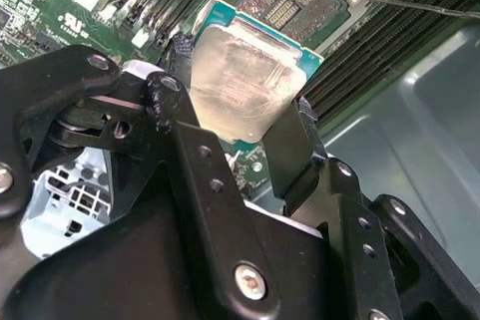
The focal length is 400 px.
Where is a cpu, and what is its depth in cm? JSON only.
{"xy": [245, 79], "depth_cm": 14.4}
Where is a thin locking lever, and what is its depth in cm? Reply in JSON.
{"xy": [418, 6], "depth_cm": 22.9}
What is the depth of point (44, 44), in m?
0.25
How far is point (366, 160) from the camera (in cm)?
24.6
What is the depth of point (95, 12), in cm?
23.9
